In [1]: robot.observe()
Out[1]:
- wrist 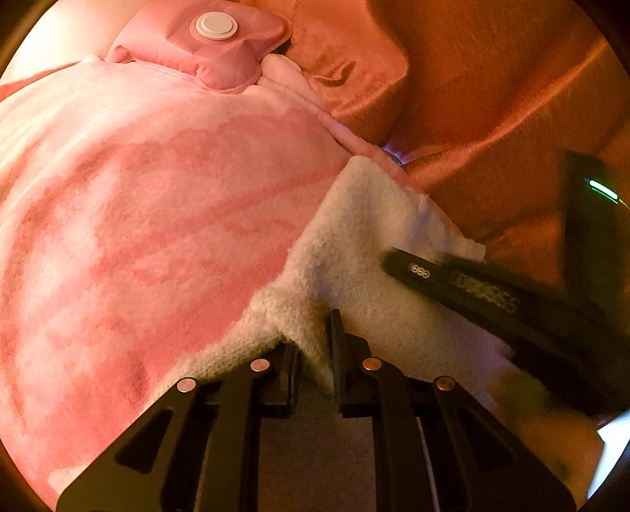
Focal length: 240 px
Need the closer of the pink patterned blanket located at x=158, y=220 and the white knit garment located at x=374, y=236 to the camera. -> The pink patterned blanket.
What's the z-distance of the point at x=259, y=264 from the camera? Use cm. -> 14.3 centimeters.
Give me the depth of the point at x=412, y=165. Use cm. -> 27.3 centimeters.
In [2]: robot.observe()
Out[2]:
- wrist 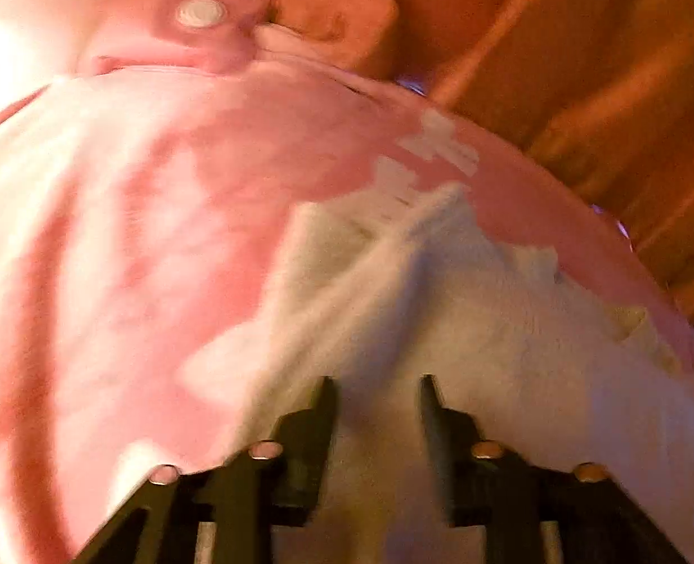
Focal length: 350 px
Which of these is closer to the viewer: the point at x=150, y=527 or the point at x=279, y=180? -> The point at x=150, y=527.
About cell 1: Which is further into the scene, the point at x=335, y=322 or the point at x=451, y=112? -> The point at x=451, y=112.
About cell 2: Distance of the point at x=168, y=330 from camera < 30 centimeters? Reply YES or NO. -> YES.
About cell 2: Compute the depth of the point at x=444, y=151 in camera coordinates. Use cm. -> 33.4 centimeters.
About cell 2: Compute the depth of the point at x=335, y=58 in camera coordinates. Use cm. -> 34.3 centimeters.
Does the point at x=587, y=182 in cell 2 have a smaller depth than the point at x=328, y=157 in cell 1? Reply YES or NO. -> NO.
